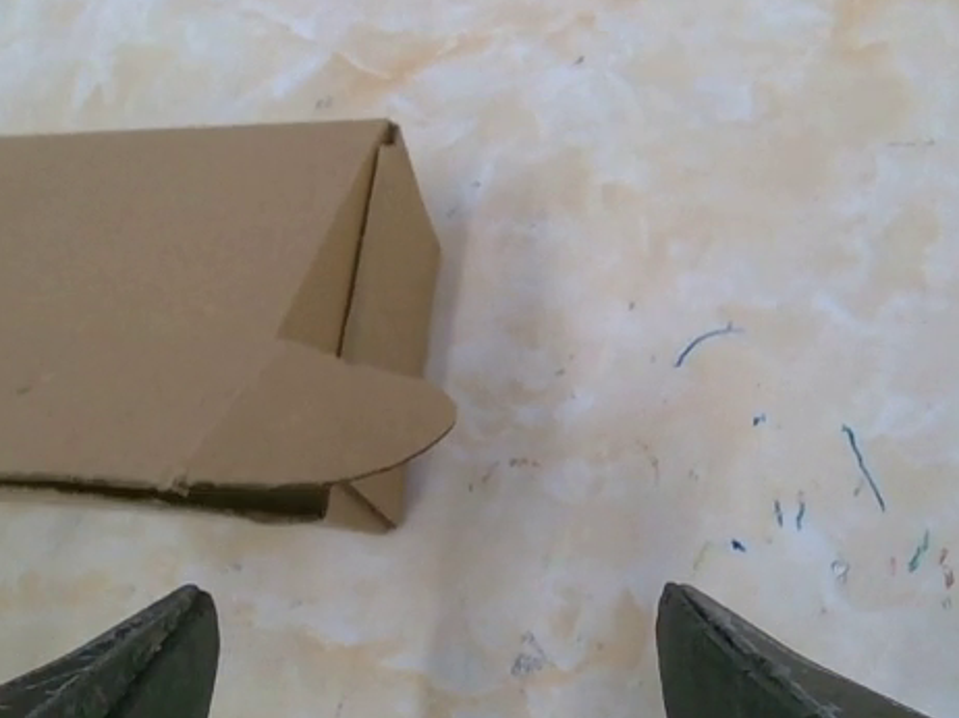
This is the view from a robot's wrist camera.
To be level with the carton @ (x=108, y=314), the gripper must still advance 7.1 cm.
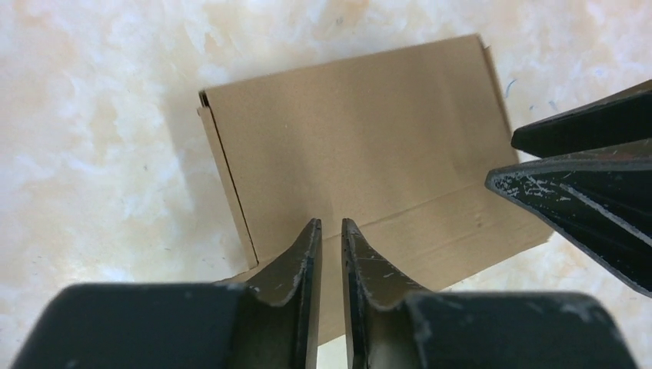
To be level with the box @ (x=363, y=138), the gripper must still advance 5.7 cm.
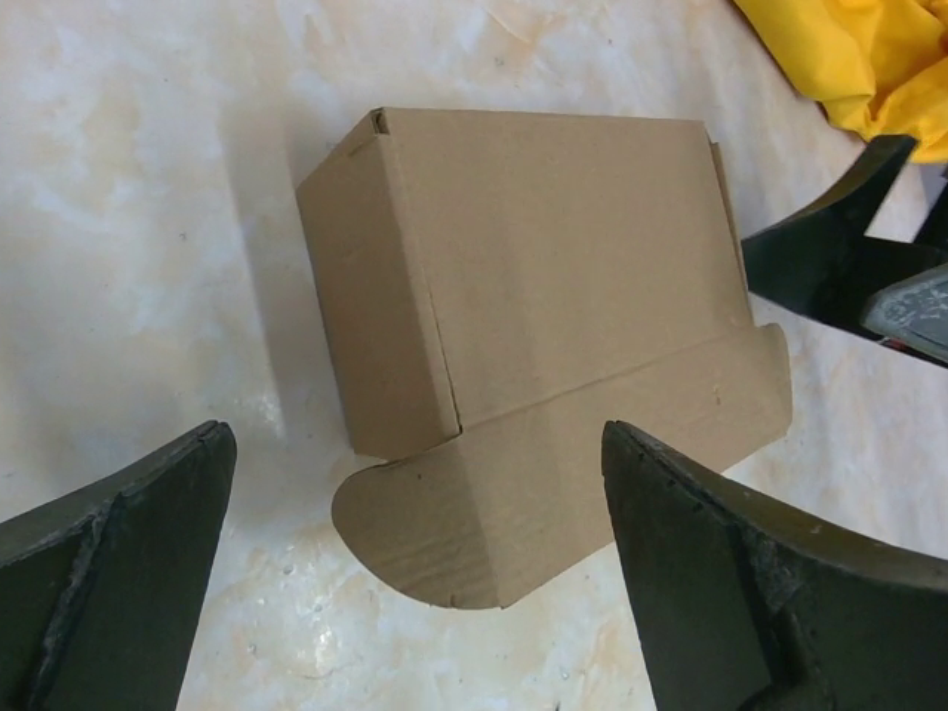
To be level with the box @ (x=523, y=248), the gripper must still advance 7.2 cm.
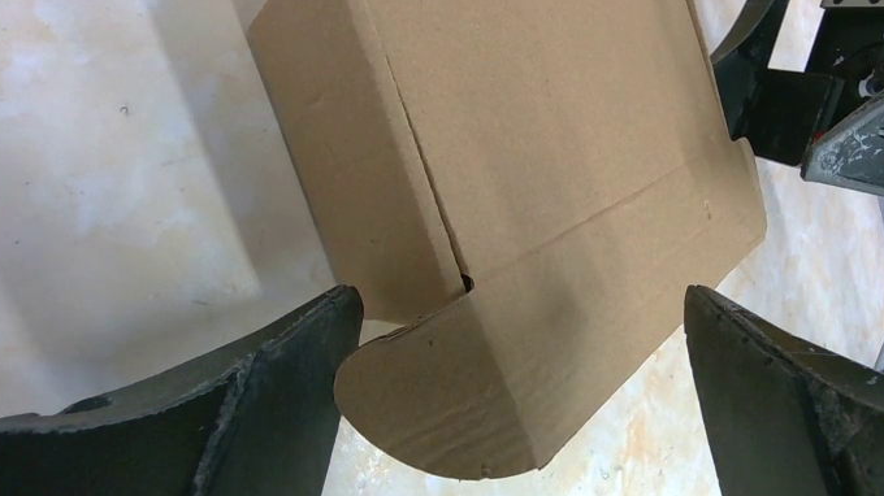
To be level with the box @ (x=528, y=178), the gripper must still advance 2.7 cm.
